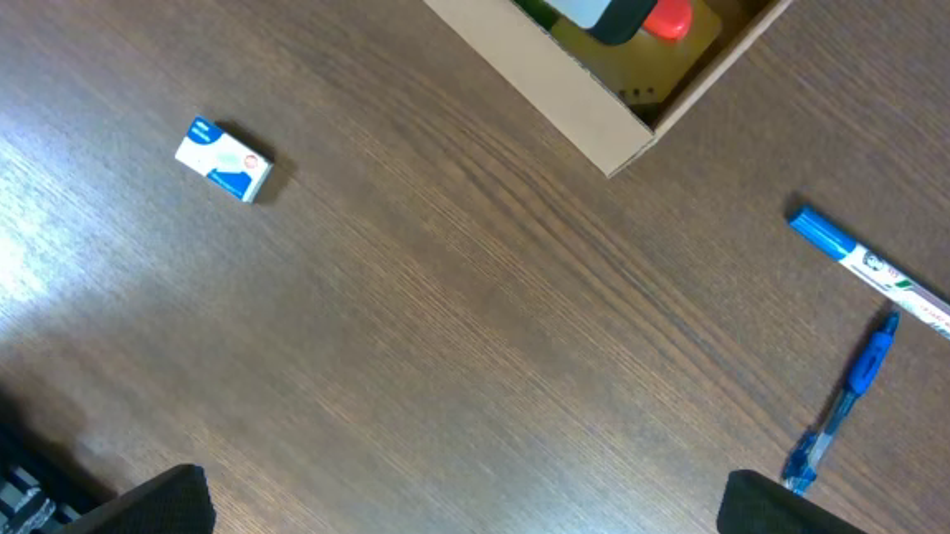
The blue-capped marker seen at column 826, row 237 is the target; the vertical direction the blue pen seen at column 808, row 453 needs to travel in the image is up.
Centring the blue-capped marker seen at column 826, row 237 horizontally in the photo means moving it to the left.
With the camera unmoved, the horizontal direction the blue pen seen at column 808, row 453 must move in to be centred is left.
